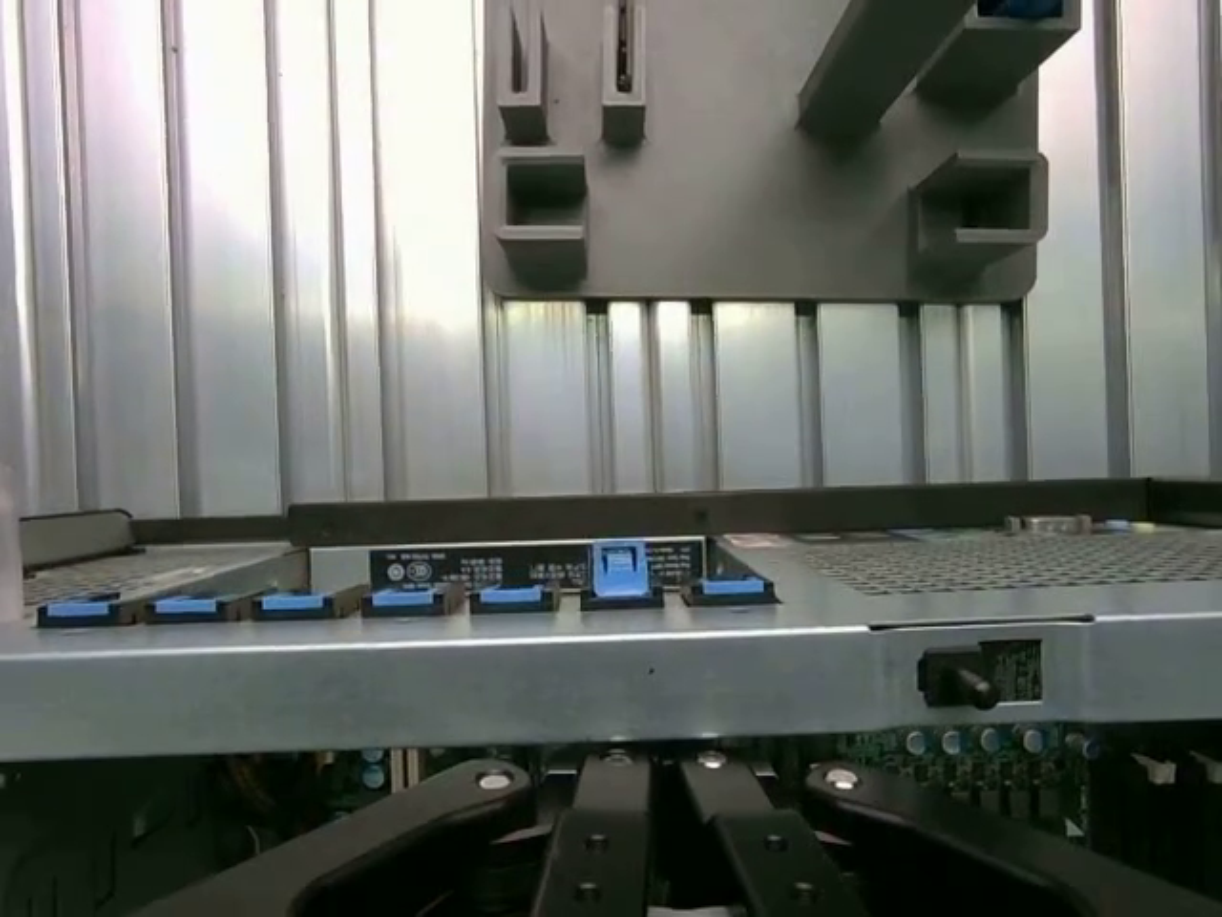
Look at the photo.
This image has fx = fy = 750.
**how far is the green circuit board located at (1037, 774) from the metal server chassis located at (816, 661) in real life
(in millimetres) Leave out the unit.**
206

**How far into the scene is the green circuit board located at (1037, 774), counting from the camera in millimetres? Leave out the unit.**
264

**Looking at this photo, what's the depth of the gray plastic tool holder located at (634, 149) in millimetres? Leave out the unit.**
281

